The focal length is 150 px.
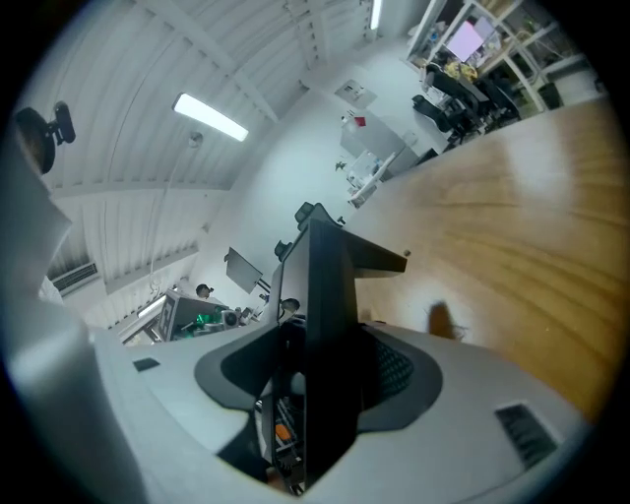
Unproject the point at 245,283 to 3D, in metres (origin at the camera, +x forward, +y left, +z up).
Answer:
(2.770, 1.413, -0.667)

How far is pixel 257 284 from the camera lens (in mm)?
2982

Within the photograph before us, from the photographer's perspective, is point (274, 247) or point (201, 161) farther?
point (274, 247)

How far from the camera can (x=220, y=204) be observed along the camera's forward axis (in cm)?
272.5

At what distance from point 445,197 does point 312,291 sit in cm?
26.5

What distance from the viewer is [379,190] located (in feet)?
2.300

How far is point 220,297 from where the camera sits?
134.99 inches

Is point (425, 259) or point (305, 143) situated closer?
point (425, 259)

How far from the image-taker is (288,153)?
89.57 inches

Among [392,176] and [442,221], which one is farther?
[392,176]

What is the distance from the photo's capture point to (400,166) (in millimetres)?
1658

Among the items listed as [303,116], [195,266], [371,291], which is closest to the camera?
[371,291]

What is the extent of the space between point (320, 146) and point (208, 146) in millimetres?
1744

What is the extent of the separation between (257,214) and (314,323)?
290.0 cm

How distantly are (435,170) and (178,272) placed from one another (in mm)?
4818

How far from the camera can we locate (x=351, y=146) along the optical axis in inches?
74.15

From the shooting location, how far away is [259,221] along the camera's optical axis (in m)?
2.696

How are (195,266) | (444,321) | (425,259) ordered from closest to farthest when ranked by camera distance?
(444,321) < (425,259) < (195,266)

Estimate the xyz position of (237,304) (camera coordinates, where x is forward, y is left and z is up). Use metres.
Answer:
(3.363, 1.978, -1.388)

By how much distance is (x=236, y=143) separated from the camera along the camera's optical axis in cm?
201.8

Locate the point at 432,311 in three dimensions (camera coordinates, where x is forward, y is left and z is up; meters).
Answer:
(0.110, -0.107, -0.057)

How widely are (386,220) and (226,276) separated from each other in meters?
3.712

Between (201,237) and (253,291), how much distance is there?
5.990ft
